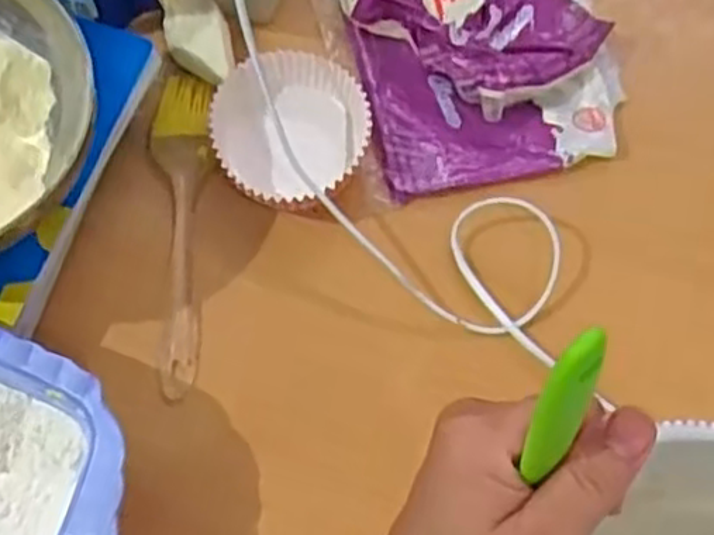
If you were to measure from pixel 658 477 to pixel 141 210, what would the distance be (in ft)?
1.047

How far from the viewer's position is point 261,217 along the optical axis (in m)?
0.541

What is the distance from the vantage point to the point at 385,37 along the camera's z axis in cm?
57.5

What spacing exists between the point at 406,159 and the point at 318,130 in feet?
0.183

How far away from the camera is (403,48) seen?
0.573m

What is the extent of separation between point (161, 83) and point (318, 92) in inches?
4.01

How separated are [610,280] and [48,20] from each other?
0.347 m

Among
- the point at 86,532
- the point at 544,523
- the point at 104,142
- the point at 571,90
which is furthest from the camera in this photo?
the point at 571,90

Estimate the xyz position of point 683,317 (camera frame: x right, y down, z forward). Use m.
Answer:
(0.192, 0.029, 0.541)

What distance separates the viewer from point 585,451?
0.274 metres

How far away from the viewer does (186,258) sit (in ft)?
1.749

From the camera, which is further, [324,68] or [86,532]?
[324,68]

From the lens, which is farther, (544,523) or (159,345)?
(159,345)

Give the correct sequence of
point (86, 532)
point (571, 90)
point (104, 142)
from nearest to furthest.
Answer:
1. point (86, 532)
2. point (104, 142)
3. point (571, 90)

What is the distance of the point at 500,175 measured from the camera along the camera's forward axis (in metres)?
0.549

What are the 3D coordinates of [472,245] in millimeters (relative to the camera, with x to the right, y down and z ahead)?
(69, -13, 544)

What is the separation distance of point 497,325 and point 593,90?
165 mm

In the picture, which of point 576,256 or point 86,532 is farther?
point 576,256

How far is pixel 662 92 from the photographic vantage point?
1.873 ft

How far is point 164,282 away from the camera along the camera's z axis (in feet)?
1.724

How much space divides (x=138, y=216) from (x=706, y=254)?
13.42 inches

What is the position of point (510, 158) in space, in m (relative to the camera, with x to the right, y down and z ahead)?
(0.092, -0.066, 0.551)

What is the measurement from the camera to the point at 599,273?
0.536m
